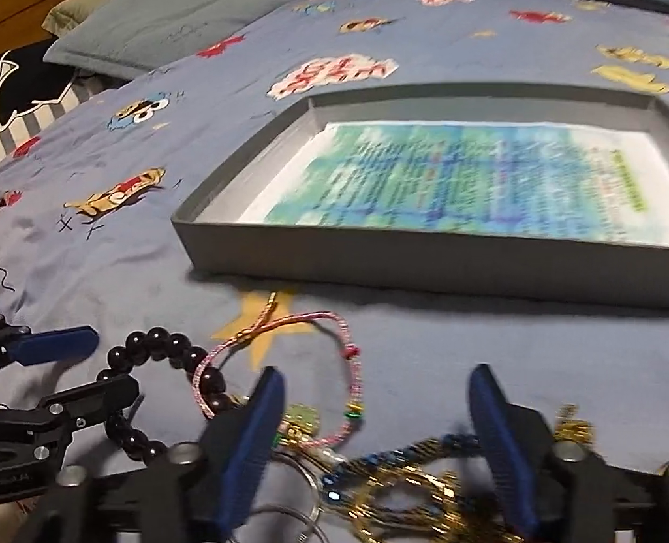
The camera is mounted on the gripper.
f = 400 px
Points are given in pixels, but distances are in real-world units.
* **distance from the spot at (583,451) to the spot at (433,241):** 0.10 meters
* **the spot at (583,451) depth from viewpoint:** 0.07 meters
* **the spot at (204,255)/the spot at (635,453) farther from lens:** the spot at (204,255)
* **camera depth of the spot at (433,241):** 0.15 meters
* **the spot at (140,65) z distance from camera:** 0.71 meters
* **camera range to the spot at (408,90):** 0.30 meters
